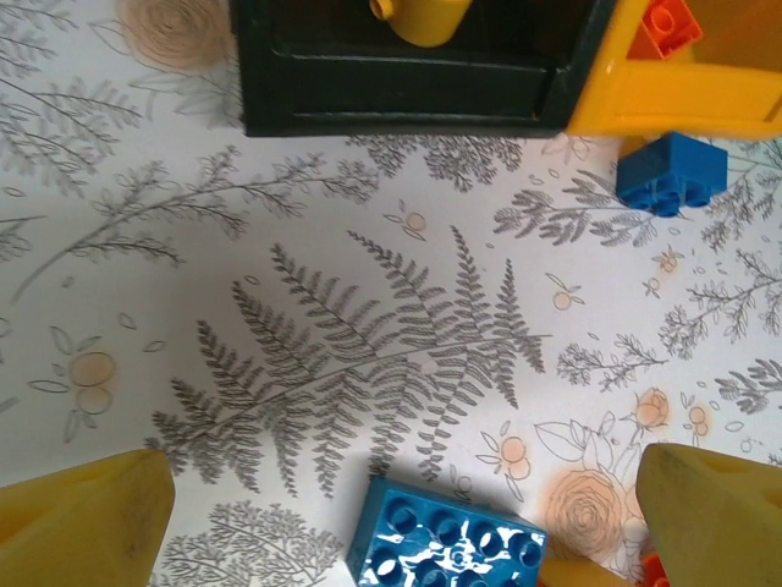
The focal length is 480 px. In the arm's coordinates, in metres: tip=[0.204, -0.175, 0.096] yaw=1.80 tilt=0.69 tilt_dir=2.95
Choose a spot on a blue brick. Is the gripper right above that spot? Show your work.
Blue brick: at (422, 538)
Spot straight below the gripper: (330, 427)
Error right in the picture: about 0.028 m
Error up in the picture: about -0.036 m
Picture right, in the arm's axes = (cos(yaw), sin(yaw)) = (cos(1.80), sin(1.80)) = (-0.227, 0.974)
Picture up, in the arm's axes = (-sin(yaw), cos(yaw)) = (-0.974, -0.227)
Move = error right * picture right + error up * picture up = 0.028 * (-0.227, 0.974) + (-0.036) * (-0.974, -0.227) = (0.029, 0.035) m
New position = tip + move = (0.204, -0.175) + (0.029, 0.035) = (0.233, -0.140) m
Distance to move = sqrt(0.029^2 + 0.035^2) = 0.045 m
Lined up (within 0.02 m)? 0.045 >= 0.02, so no
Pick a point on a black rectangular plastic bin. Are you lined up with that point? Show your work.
Black rectangular plastic bin: at (326, 70)
Spot straight below the gripper: (330, 427)
Error right in the picture: about -0.009 m
Error up in the picture: about 0.110 m
Picture right, in the arm's axes = (cos(yaw), sin(yaw)) = (cos(1.80), sin(1.80)) = (-0.227, 0.974)
Picture up, in the arm's axes = (-sin(yaw), cos(yaw)) = (-0.974, -0.227)
Move = error right * picture right + error up * picture up = -0.009 * (-0.227, 0.974) + 0.110 * (-0.974, -0.227) = (-0.105, -0.034) m
New position = tip + move = (0.204, -0.175) + (-0.105, -0.034) = (0.099, -0.209) m
Distance to move = sqrt((-0.105)^2 + (-0.034)^2) = 0.110 m
Lined up (within 0.02 m)? 0.110 >= 0.02, so no
